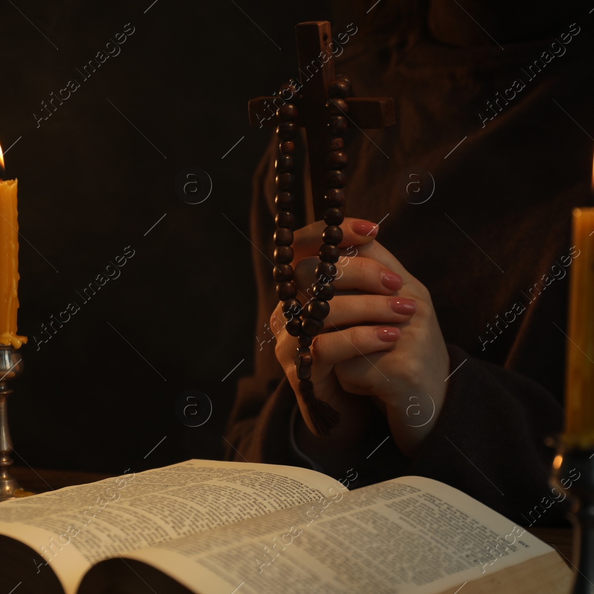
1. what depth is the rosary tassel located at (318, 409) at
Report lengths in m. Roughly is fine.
Approx. 0.72 m.
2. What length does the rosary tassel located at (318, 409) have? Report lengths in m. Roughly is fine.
Approx. 0.04 m.
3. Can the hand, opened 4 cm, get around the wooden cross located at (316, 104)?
No.
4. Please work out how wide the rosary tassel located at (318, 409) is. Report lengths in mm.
Approx. 15 mm.
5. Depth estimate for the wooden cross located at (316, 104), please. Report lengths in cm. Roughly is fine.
Approx. 69 cm.
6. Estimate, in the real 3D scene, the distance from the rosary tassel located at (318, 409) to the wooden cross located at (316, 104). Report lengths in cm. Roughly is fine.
Approx. 20 cm.
